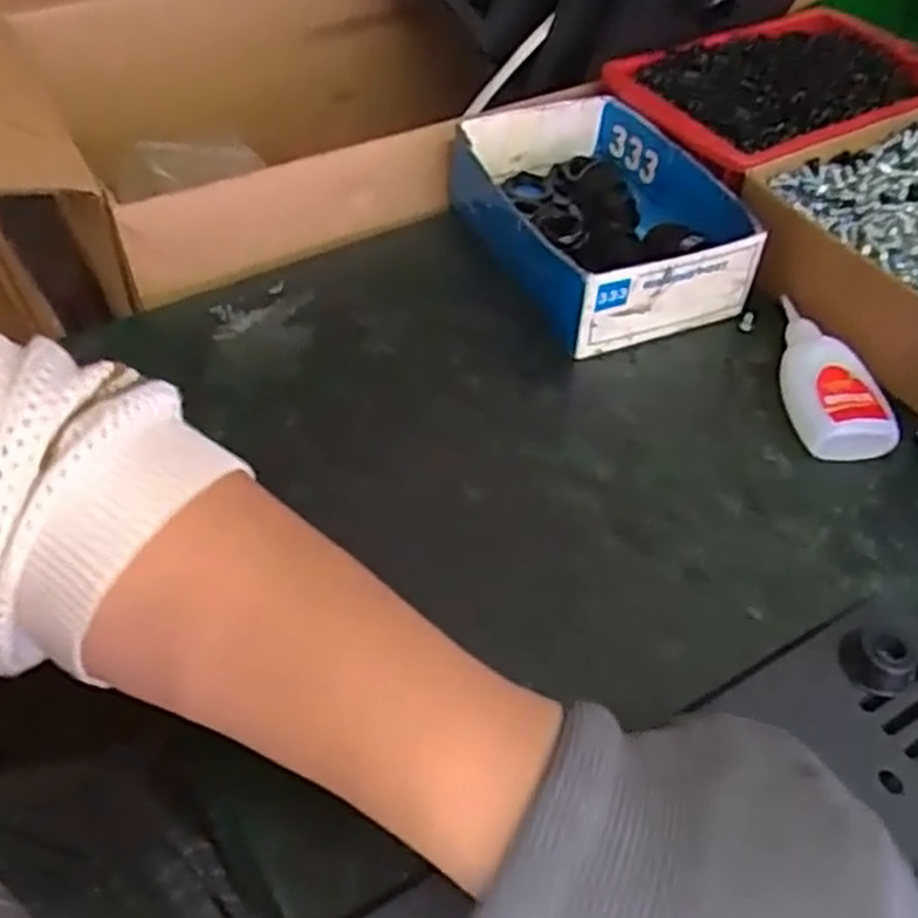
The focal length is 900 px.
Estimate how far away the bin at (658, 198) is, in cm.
50.3
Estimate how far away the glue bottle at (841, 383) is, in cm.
43.9
